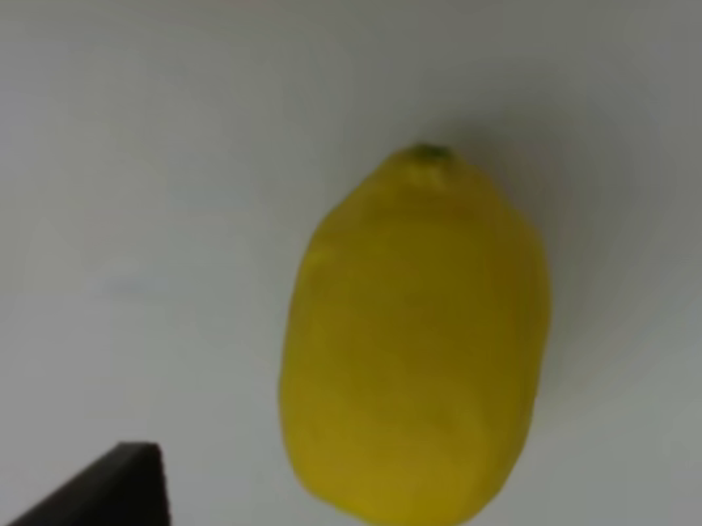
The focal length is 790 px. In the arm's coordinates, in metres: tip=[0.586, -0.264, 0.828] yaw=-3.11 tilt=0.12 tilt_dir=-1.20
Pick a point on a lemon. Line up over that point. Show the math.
Lemon: pixel (421, 310)
Going straight down, the gripper lands at: (447, 366)
Offset right in the picture ≈ -0.006 m
Offset up in the picture ≈ 0.010 m
Picture right, in the arm's axes = (cos(yaw), sin(yaw)) = (cos(-3.11), sin(-3.11)) = (-1.000, -0.032)
Picture up, in the arm's axes = (-sin(yaw), cos(yaw)) = (0.032, -1.000)
Move = offset right × picture right + offset up × picture up = -0.006 × (-1.000, -0.032) + 0.010 × (0.032, -1.000) = (0.006, -0.010) m
New position = tip + move = (0.586, -0.264) + (0.006, -0.010) = (0.592, -0.274) m
Distance to move = √(0.006² + (-0.010)²) = 0.012 m
Already lined up (within 0.02 m)? 0.012 < 0.02, so yes
